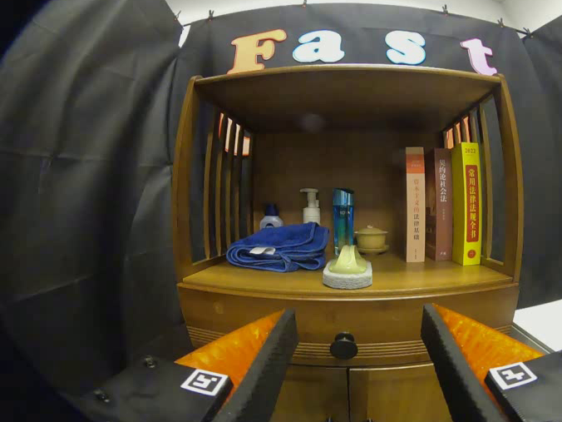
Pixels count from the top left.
Next: pixel <486, 70> or pixel <482, 108>, which is closer to the camera? Tell me briefly. In the depth comparison of pixel <486, 70> and pixel <482, 108>, the closer one is pixel <482, 108>.
Looking at this photo, what's the depth of pixel <489, 61>? Use inches. Tell me briefly. In this image, the depth of pixel <489, 61> is roughly 34.8 inches.
Determine whether pixel <130, 259> is positioned at a distance of less than 30 inches from the camera. Reply YES or NO. NO
Depth of pixel <430, 403> from the viewer? Use inches. Tell me briefly. The estimated depth of pixel <430, 403> from the camera is 12.5 inches.
